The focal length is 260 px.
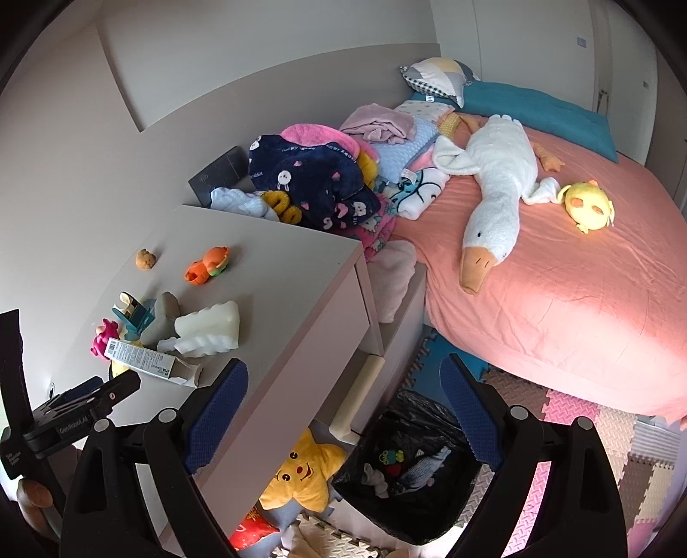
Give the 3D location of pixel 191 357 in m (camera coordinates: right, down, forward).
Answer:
(-0.170, 0.077, 0.252)

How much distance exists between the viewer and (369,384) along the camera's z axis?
1.709 feet

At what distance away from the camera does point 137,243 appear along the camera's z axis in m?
0.46

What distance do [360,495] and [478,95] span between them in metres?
1.99

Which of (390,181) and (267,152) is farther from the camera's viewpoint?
(390,181)

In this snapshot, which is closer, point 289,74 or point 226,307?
point 226,307

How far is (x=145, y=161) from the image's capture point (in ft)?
1.34

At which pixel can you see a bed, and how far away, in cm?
[558, 275], 51.2 cm

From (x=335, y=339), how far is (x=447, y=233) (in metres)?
0.48

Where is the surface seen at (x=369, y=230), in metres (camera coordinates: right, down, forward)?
(0.061, -0.136, 0.601)

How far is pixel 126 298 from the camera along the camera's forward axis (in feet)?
0.94

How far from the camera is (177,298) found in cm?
32.0

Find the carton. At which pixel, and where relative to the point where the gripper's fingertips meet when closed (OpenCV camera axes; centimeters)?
[142,359], offset (-23.0, 4.3, 9.9)

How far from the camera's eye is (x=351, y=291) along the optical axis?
0.33 meters

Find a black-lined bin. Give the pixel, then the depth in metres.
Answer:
(412, 472), 0.660 metres

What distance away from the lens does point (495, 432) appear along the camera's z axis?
0.204 ft

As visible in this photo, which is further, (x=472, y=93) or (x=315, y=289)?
(x=472, y=93)

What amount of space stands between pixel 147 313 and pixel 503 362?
37.97 inches

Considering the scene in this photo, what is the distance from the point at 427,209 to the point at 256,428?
2.294 feet

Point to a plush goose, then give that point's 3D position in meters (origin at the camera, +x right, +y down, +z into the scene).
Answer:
(494,180), at (0.436, -0.312, 0.627)

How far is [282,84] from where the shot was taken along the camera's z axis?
621 mm

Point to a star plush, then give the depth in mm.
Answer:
(305, 472), 694 mm
